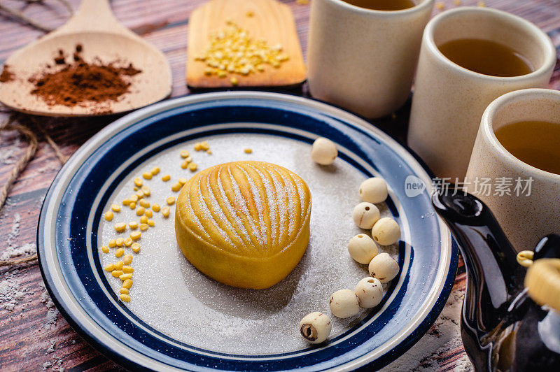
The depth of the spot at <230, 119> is 16 in.
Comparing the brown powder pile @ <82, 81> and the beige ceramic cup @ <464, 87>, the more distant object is the brown powder pile.
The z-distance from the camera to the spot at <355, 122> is 15 in.
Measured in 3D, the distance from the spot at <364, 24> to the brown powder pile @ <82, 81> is 6 in.
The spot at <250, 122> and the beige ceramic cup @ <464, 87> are 5 in apart.
